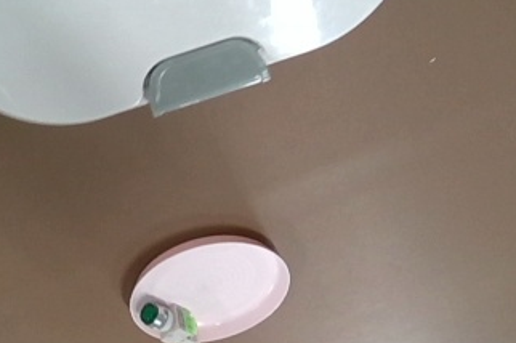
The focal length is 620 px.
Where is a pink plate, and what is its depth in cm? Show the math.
Location: (228, 279)
Edge pixels: (130, 303), (289, 274)
Apparent size = sqrt((289 - 130)^2 + (303 - 274)^2) = 162 px
Actual size: about 18.3 cm
Distance from the camera = focal length * actual size / apparent size = 620 * 18.3 / 162 = 70.0 cm
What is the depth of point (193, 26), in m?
0.297
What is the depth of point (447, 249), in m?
0.774
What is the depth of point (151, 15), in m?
0.288
